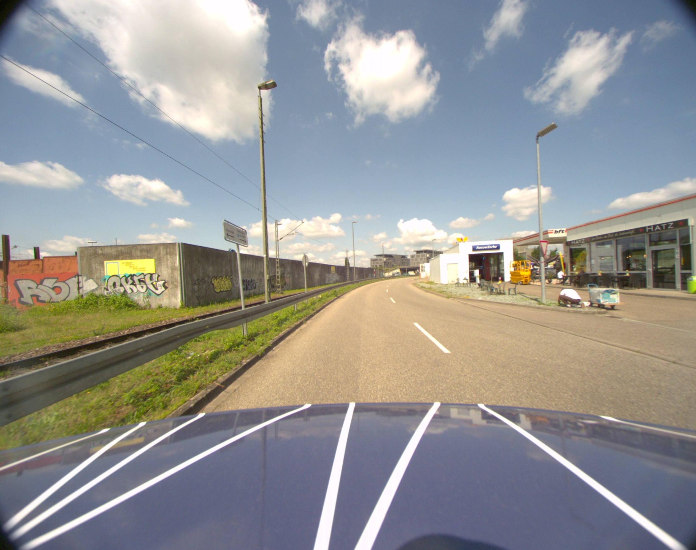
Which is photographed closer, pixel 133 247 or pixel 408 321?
pixel 408 321

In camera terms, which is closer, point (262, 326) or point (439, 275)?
point (262, 326)

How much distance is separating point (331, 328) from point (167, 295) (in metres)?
12.6

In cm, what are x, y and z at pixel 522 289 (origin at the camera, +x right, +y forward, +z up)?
(1274, 1798, -108)

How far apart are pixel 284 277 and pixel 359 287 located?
9462mm

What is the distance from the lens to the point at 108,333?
931 centimetres

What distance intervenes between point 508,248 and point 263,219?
25.8 metres

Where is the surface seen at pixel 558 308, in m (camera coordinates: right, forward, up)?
(8.39, 9.75, -1.34)

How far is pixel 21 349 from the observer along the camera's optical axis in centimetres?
745

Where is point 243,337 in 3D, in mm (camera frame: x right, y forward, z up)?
(-2303, 5576, -1376)

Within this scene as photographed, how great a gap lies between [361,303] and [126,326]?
34.8 ft

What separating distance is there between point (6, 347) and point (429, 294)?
65.6 ft

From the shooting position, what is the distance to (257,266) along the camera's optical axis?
83.3 ft

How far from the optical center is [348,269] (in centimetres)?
6337

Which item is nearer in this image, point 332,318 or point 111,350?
point 111,350

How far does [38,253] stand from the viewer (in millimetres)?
21123

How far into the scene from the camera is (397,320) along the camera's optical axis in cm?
881

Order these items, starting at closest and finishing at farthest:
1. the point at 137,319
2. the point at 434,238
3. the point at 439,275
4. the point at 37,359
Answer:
the point at 37,359
the point at 137,319
the point at 439,275
the point at 434,238

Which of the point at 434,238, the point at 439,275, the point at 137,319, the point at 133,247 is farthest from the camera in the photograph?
the point at 434,238

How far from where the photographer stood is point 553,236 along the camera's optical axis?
26188 mm

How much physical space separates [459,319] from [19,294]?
25.0m

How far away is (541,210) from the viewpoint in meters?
10.5

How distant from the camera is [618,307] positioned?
343 inches
